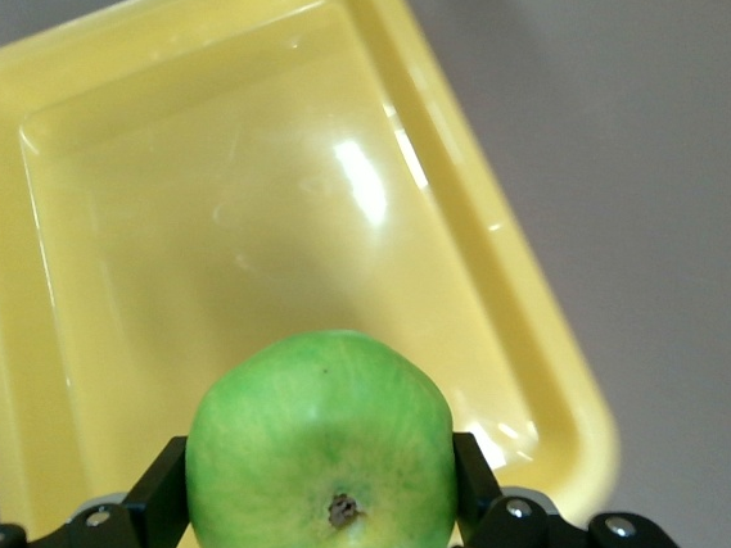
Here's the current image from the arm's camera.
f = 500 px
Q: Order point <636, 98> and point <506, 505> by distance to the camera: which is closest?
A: point <506, 505>
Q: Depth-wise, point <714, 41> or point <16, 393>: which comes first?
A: point <16, 393>
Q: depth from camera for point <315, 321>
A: 25.4 centimeters
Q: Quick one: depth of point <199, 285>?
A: 26.4 centimeters
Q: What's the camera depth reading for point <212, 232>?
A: 27.1 centimeters
